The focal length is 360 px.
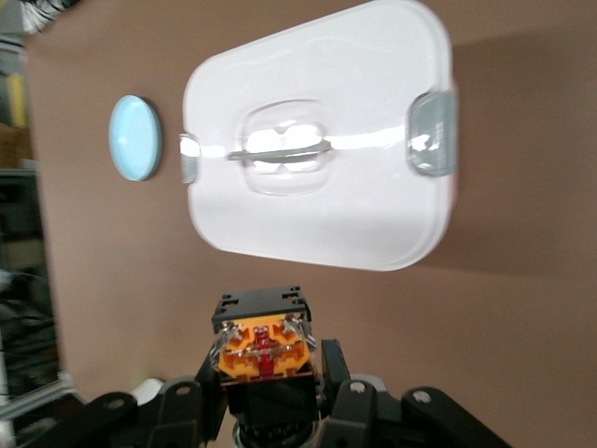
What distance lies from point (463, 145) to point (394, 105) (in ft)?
0.516

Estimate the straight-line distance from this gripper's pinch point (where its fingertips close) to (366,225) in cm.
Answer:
19.5

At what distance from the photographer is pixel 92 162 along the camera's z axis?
3.212 feet

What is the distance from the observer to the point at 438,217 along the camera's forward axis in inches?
11.73

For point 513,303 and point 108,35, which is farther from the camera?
point 108,35

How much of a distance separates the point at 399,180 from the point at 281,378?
22.8cm

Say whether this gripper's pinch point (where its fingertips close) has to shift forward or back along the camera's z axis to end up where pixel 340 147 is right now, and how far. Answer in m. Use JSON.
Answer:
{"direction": "forward", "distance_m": 0.179}

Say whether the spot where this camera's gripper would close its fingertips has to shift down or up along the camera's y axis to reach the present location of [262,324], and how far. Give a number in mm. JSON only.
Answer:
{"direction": "up", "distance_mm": 26}

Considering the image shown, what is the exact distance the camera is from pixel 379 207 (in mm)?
325

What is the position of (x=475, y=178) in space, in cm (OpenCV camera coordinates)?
(20.1, -5.4, 41.4)

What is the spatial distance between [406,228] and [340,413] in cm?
23.1

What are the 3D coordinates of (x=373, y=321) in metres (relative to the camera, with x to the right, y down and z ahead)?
(0.104, 0.137, 0.516)

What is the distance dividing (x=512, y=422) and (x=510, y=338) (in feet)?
0.337

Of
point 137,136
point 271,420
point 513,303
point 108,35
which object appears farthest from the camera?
point 108,35

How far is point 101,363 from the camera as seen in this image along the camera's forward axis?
1106 millimetres

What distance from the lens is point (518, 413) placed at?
41.6 centimetres

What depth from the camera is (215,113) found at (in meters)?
0.436

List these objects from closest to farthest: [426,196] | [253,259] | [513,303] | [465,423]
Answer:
[465,423], [426,196], [513,303], [253,259]

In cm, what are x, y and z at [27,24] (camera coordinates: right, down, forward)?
(-82.6, -60.7, 108.5)

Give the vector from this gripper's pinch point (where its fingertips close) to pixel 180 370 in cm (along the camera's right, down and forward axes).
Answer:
(-27.0, 27.8, 67.4)

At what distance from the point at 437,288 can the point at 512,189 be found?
5.80 inches

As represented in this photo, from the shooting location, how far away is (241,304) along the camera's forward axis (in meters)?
0.133

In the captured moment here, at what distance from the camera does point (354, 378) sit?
12.3 cm

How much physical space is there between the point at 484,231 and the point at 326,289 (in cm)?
24.4

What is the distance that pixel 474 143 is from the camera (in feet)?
1.344

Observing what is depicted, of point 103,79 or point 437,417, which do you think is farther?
point 103,79

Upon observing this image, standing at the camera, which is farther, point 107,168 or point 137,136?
point 107,168
